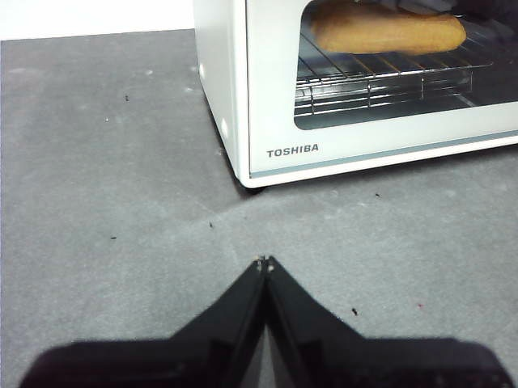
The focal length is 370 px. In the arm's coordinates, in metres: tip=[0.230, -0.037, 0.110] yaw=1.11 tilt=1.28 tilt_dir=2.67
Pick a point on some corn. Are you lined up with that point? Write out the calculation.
Corn: at (389, 30)
Where the gripper would land if lowered straight down: below the image
Gap right in the image: about 0.096 m
Gap up in the image: about 0.224 m
Image right, in the arm's axes = (cos(yaw), sin(yaw)) = (cos(1.11), sin(1.11)) = (0.445, 0.896)
Image up, in the arm's axes = (-sin(yaw), cos(yaw)) = (-0.896, 0.445)
Move = gap right * image right + gap up * image up = 0.096 * (0.445, 0.896) + 0.224 * (-0.896, 0.445) = (-0.158, 0.186) m
Target = tip + move = (0.230, -0.037) + (-0.158, 0.186) = (0.072, 0.149) m
Length of the move = sqrt((-0.158)^2 + 0.186^2) = 0.244 m
Lined up (within 0.02 m)? 0.244 >= 0.02, so no
